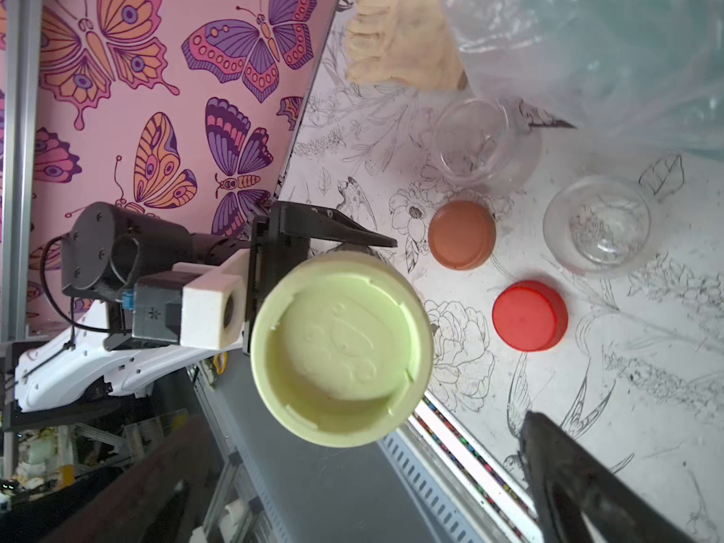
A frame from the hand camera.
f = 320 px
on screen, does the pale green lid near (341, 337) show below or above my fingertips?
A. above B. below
A.
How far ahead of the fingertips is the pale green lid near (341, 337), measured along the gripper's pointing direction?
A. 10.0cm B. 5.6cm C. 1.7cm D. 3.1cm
B.
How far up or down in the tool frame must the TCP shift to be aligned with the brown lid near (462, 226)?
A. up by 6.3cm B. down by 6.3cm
B.
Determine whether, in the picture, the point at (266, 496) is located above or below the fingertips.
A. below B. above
A.
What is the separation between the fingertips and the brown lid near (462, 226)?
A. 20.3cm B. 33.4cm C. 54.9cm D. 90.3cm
B.
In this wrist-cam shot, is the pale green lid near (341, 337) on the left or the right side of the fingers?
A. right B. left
B.
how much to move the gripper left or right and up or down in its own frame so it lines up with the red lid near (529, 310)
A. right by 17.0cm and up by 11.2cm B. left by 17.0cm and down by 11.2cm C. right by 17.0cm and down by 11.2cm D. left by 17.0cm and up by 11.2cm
C.
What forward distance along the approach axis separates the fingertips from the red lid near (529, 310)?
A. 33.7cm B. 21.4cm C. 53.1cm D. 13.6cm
B.
